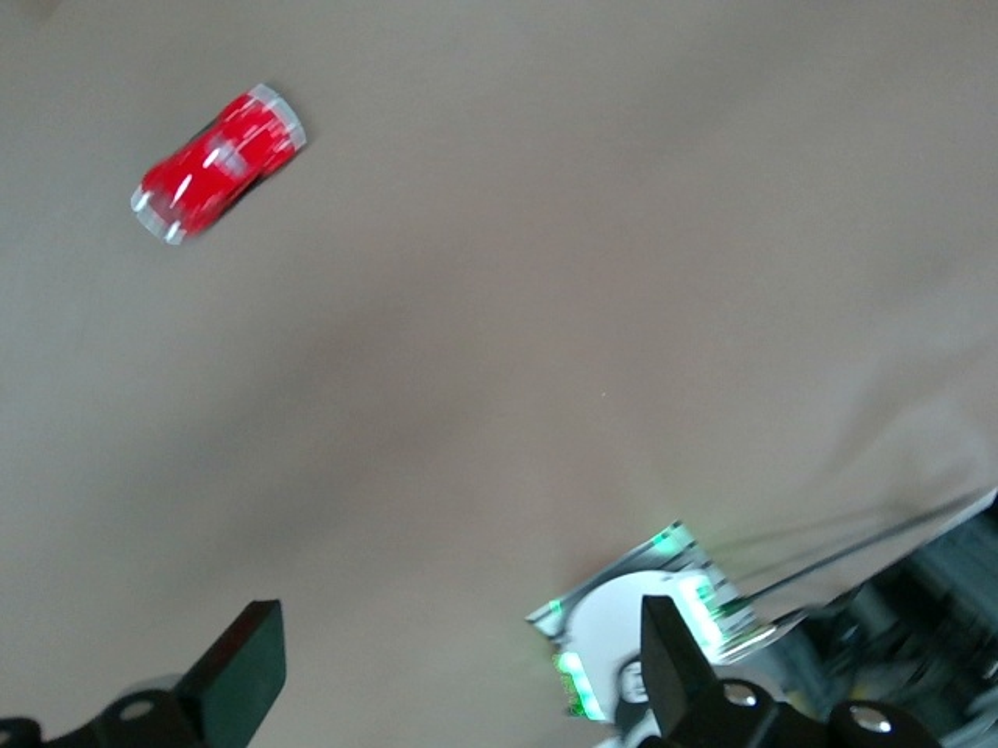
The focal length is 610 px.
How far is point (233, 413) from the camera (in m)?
0.486
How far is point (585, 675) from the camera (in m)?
0.604
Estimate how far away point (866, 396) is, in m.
0.602
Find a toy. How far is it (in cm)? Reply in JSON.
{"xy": [220, 164], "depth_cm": 38.1}
